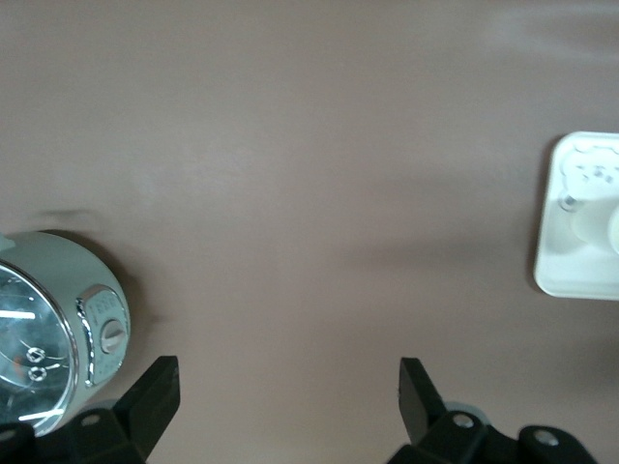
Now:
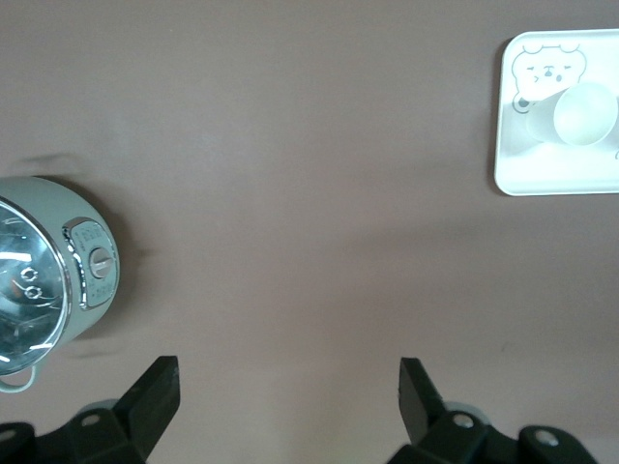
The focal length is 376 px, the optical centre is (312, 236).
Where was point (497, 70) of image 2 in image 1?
[545, 164]
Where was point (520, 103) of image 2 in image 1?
[567, 201]
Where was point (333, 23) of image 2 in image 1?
[379, 104]
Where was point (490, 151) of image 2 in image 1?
[531, 246]
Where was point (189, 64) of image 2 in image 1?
[225, 131]
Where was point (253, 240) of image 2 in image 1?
[274, 316]
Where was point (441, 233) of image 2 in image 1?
[472, 325]
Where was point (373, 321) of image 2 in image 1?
[392, 410]
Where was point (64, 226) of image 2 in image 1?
[78, 298]
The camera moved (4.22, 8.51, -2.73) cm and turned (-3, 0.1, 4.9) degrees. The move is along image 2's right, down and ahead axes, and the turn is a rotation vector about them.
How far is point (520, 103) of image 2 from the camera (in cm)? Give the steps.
In image 1: (567, 201)
Lens distortion: small
With the camera's turn undone = (567, 201) rotated by (3, -0.1, -4.9) degrees = (563, 159)
Disparity in y = 159 - 103 = 56 px
Pixels from centre = 159 - 236 = -77 px
Depth = (focal length * move down - pixels from centre * move ahead) / disparity = (376 * 8.51 - (-77) * (-2.73)) / 56 = (3199.76 - 210.21) / 56 = 2989.55 / 56 = 53.4 cm
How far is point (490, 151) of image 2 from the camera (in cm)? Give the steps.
In image 1: (531, 246)
Lens distortion: small
With the camera's turn undone = (531, 246) rotated by (3, -0.1, -4.9) degrees = (530, 208)
Disparity in y = 208 - 151 = 57 px
Pixels from centre = 208 - 236 = -28 px
Depth = (focal length * move down - pixels from centre * move ahead) / disparity = (376 * 8.51 - (-28) * (-2.73)) / 57 = (3199.76 - 76.44) / 57 = 3123.32 / 57 = 54.8 cm
